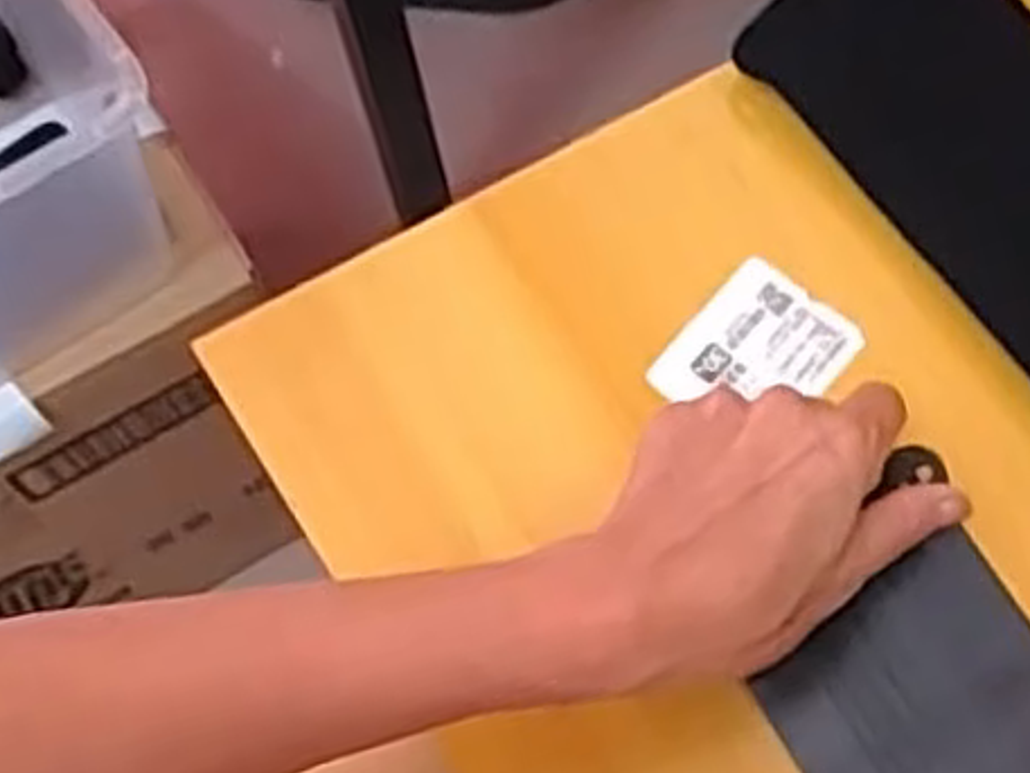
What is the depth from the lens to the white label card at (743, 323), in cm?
49.8
